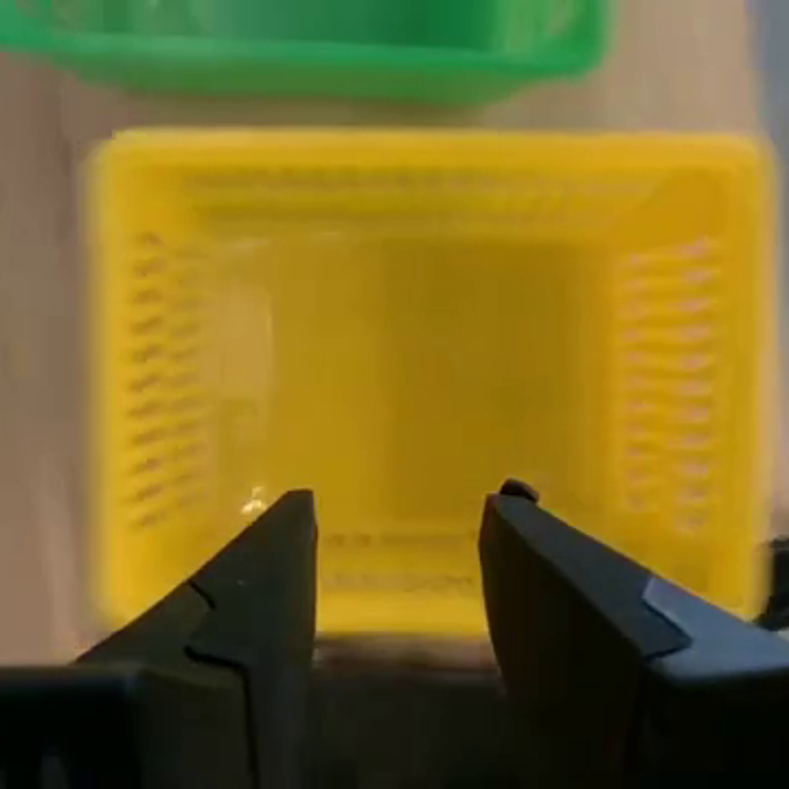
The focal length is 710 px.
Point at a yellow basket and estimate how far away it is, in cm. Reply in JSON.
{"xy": [432, 360], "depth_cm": 22.7}
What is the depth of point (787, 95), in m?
1.158
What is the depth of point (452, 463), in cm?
22.8
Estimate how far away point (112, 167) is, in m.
0.167
